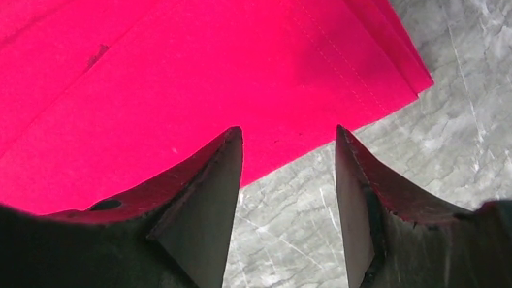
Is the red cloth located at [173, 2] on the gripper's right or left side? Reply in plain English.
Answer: It's left for the red cloth located at [173, 2].
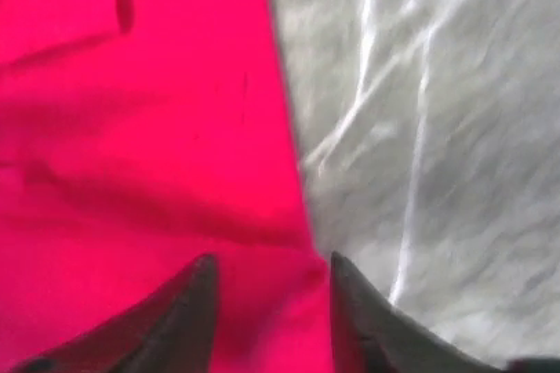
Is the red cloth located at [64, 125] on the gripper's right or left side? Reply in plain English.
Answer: It's left for the red cloth located at [64, 125].
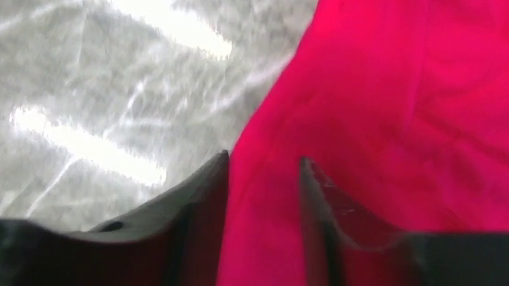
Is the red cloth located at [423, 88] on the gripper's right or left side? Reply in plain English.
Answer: It's right for the red cloth located at [423, 88].
